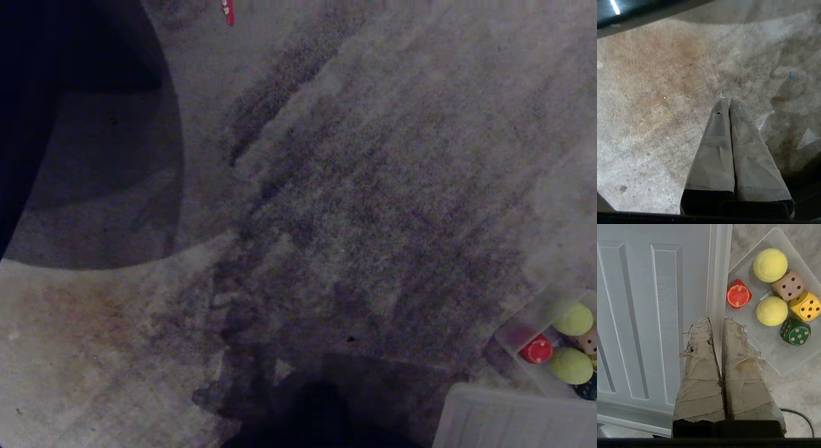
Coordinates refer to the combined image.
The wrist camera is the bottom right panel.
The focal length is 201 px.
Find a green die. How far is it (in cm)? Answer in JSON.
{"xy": [795, 332], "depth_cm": 44.3}
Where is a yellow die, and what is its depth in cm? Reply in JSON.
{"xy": [806, 306], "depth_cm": 41.9}
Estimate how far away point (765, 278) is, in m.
0.402
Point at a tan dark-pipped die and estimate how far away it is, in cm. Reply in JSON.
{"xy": [788, 285], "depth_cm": 40.5}
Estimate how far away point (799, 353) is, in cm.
46.6
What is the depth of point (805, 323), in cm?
46.5
